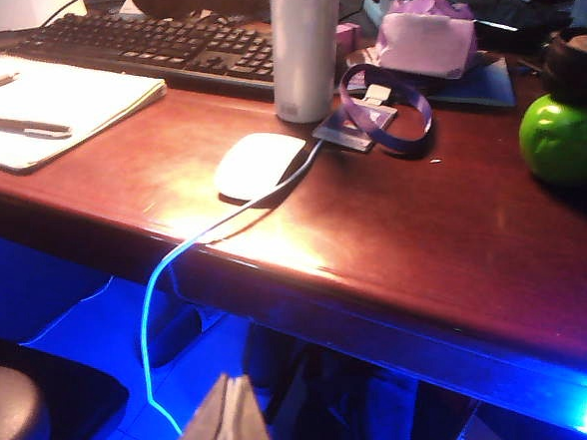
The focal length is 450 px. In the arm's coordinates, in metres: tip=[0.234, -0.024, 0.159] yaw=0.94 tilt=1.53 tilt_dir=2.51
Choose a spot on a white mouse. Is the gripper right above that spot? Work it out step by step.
White mouse: at (257, 161)
Spot straight below the gripper: below the picture
Gap right in the picture ~ -0.019 m
Gap up in the picture ~ 0.302 m
Picture right, in the arm's axes = (cos(yaw), sin(yaw)) = (cos(0.94), sin(0.94)) = (0.590, 0.808)
Picture up, in the arm's axes = (-sin(yaw), cos(yaw)) = (-0.808, 0.590)
Move = gap right * picture right + gap up * picture up = -0.019 * (0.590, 0.808) + 0.302 * (-0.808, 0.590) = (-0.255, 0.163) m
Target = tip + move = (0.234, -0.024) + (-0.255, 0.163) = (-0.021, 0.139) m
Length of the move = sqrt((-0.255)**2 + 0.163**2) = 0.303 m
Lined up (within 0.02 m)? 0.303 >= 0.02, so no
